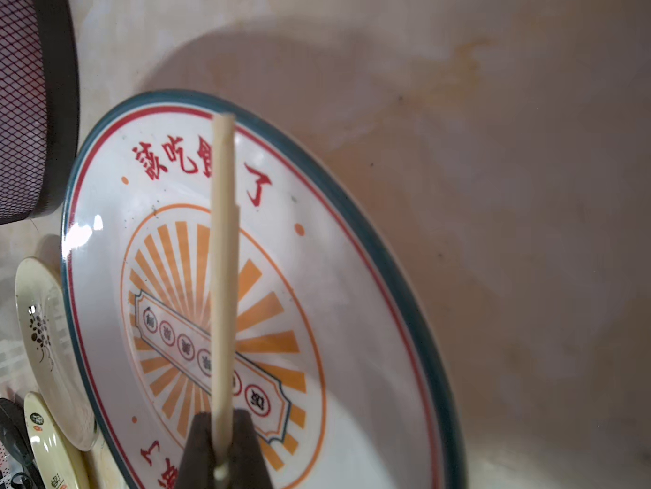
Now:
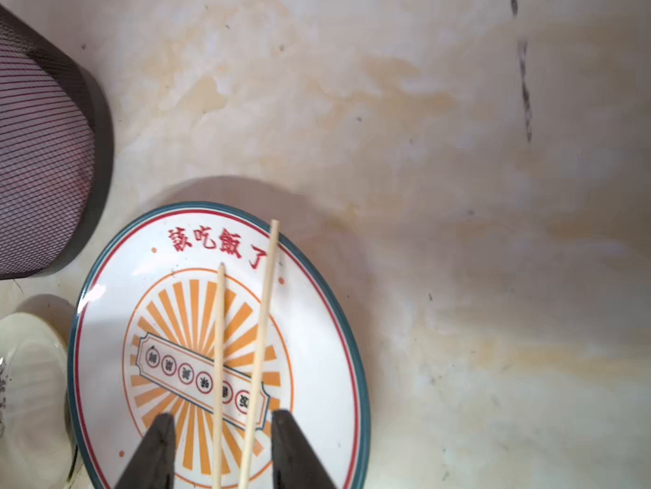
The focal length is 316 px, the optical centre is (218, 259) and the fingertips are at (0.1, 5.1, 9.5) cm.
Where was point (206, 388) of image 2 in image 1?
[209, 370]
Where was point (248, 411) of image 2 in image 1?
[262, 410]
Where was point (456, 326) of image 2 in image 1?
out of view
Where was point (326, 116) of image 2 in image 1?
out of view
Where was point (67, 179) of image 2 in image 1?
[17, 89]
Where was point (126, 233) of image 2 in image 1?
[83, 160]
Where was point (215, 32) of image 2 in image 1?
out of view
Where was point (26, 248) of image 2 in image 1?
out of view
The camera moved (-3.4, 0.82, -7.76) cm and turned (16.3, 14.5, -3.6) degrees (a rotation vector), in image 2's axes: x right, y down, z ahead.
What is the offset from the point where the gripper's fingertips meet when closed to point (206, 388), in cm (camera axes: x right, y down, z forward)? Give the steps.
In image 1: (209, 370)
Lens distortion: small
Without the rotation = (209, 370) rotated by (-16.3, -14.5, 3.6) degrees = (106, 491)
Parallax in y = 491 - 388 = 103 px
Pixels from centre = 491 - 259 = 232 px
Depth = (focal length · move down - pixels from centre · move ahead) / parallax = (316 · 0.82 - 232 · (-7.76)) / 103 = (259.12 - (-1800.32)) / 103 = 2059.44 / 103 = 20.0 cm
Right of the camera ≈ -0.7 cm
Down from the camera ≈ 7.6 cm
From the fingertips = (right, down, depth) - fingertips = (-0.7, 7.6, 20.0) - (0.1, 5.1, 9.5) = (-0.8, 2.5, 10.5) cm
Would the fingertips close on that exact spot? no
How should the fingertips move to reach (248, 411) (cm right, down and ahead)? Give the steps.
In image 1: (262, 410)
Lens distortion: small
Without the rotation = (262, 410) rotated by (-16.3, -14.5, 3.6) degrees = (167, 543)
Parallax in y = 543 - 411 = 132 px
Pixels from centre = 543 - 259 = 284 px
Depth = (focal length · move down - pixels from centre · move ahead) / parallax = (316 · 0.82 - 284 · (-7.76)) / 132 = (259.12 - (-2203.84)) / 132 = 2462.96 / 132 = 18.7 cm
Right of the camera ≈ 1.8 cm
Down from the camera ≈ 8.3 cm
From the fingertips = (right, down, depth) - fingertips = (1.8, 8.3, 18.7) - (0.1, 5.1, 9.5) = (1.7, 3.2, 9.2) cm
Would the fingertips close on that exact spot? no
